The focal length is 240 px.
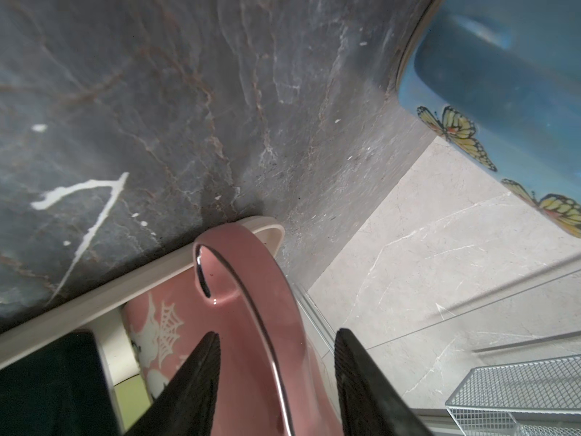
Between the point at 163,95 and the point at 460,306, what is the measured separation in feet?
1.812

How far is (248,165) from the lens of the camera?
0.117 meters

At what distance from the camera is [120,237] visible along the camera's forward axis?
0.319 feet

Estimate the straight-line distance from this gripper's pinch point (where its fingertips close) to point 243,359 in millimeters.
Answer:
22

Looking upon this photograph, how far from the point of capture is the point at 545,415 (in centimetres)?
41.9

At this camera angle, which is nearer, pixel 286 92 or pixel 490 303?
pixel 286 92

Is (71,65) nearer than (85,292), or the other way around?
(71,65)

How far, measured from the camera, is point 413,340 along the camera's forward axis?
585 mm

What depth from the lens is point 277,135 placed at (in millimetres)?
114

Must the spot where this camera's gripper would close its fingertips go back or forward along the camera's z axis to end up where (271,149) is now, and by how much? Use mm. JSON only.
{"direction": "forward", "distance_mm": 23}

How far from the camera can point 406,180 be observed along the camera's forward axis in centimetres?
43.8

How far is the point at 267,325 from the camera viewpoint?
0.085 m

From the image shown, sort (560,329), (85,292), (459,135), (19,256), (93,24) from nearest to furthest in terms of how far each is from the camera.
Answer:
(93,24)
(19,256)
(85,292)
(459,135)
(560,329)

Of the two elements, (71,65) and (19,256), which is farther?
(19,256)

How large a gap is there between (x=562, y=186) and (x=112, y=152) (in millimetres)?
170

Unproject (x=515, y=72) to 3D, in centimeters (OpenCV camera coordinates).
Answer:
(8.8, -5.3, 9.7)

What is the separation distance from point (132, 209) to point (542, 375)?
591 mm

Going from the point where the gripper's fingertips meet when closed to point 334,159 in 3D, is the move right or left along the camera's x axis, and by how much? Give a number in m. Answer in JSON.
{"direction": "right", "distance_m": 0.037}

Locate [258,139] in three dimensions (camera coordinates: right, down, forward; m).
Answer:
(-0.015, -0.033, 0.108)

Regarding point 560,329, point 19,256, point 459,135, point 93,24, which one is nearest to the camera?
point 93,24

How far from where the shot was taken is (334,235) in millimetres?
392

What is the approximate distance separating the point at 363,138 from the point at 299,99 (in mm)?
93

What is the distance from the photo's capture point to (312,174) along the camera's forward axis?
172 millimetres

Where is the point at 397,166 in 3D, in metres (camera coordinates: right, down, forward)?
(0.139, -0.064, 0.324)

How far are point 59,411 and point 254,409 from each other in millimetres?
82

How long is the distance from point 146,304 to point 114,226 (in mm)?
47

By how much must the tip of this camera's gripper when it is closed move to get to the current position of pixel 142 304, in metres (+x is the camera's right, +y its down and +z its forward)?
(-0.069, -0.006, 0.024)
